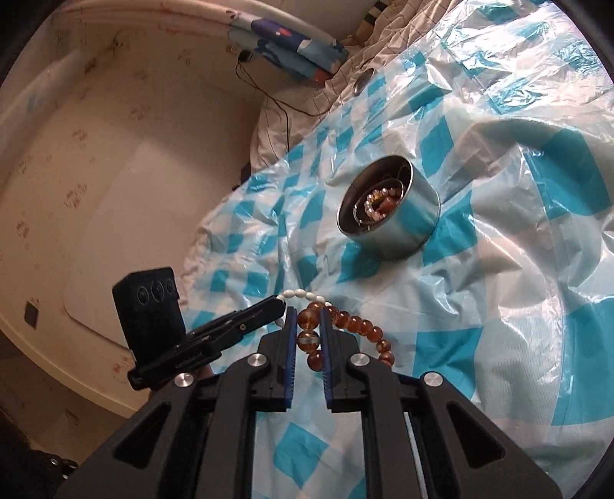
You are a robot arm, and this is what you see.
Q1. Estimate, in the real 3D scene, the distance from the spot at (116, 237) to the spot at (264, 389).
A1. approx. 98.0 cm

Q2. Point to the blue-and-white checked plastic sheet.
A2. (498, 307)

